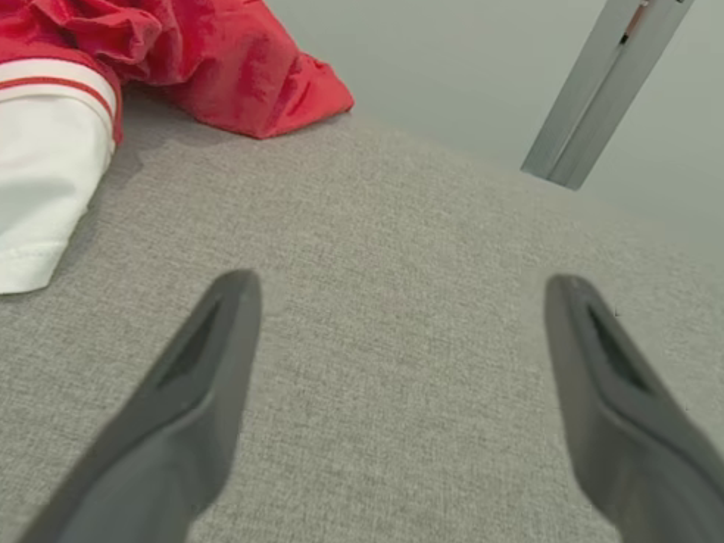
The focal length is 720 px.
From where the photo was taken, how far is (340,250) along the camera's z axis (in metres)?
0.327

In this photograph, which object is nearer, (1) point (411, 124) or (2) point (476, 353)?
(2) point (476, 353)

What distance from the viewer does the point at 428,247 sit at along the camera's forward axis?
0.353 m

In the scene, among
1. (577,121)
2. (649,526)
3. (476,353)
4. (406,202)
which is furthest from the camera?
(577,121)

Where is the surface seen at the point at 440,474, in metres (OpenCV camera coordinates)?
(0.028, 0.070, 0.249)

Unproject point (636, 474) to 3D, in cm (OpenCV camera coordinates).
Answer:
(2.9, 2.1, 7.5)

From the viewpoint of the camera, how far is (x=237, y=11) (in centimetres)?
33.4

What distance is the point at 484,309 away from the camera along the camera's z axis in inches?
12.89

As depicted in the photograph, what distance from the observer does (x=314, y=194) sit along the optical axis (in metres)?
0.360

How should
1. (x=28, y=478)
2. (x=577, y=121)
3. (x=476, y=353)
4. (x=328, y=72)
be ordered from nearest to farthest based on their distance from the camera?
(x=28, y=478), (x=476, y=353), (x=328, y=72), (x=577, y=121)

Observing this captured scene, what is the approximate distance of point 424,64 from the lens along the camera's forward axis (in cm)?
74.9

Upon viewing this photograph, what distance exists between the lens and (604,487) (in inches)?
3.25

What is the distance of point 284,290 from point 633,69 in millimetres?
580

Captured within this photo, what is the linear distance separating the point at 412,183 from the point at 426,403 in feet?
0.551

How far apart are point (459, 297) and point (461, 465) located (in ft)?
0.309

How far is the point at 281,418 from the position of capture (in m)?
0.246

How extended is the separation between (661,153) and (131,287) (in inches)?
26.42

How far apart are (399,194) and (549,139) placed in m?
0.449

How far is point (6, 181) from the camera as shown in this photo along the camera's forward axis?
0.809 ft

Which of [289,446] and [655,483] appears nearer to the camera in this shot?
[655,483]

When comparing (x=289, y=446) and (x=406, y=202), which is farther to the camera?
(x=406, y=202)

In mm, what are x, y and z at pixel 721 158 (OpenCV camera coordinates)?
(395, -124, 772)

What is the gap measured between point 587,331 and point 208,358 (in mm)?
48
